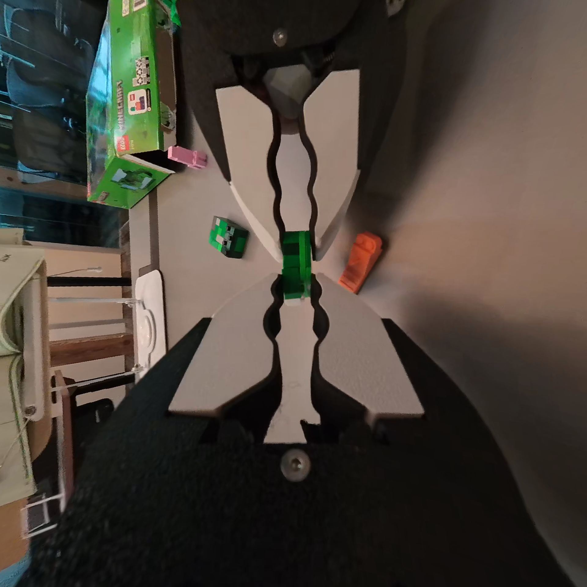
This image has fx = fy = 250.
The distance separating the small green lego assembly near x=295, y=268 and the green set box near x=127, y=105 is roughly 38.6 cm.
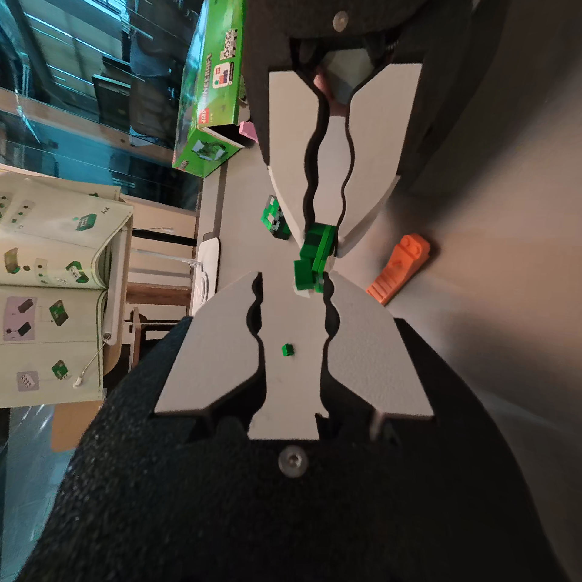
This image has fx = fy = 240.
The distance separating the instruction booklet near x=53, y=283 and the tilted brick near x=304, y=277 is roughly 46.1 cm.
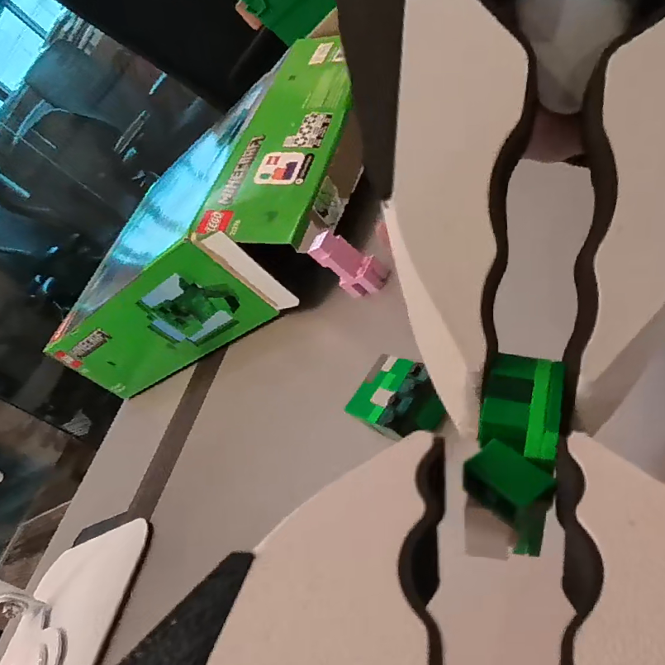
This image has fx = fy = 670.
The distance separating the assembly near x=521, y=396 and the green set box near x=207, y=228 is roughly 36.7 cm.
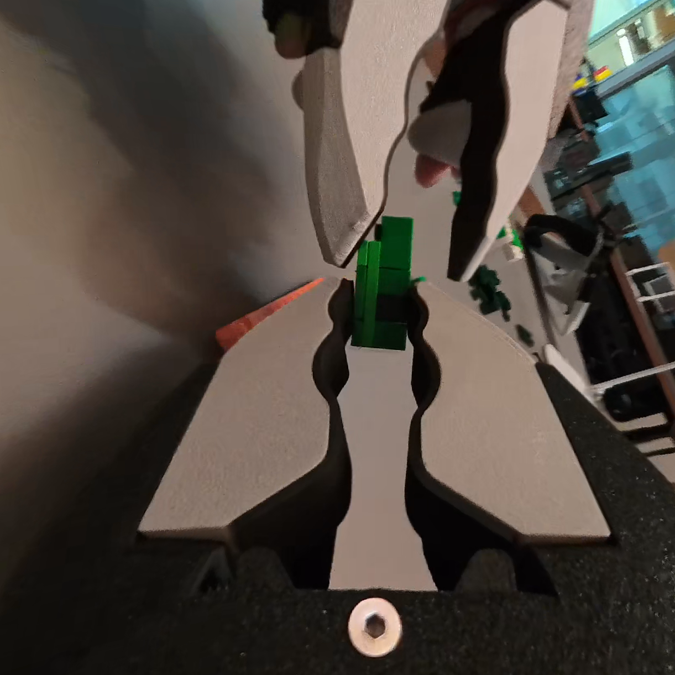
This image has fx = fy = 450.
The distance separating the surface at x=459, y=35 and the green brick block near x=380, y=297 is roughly 10.4 cm.
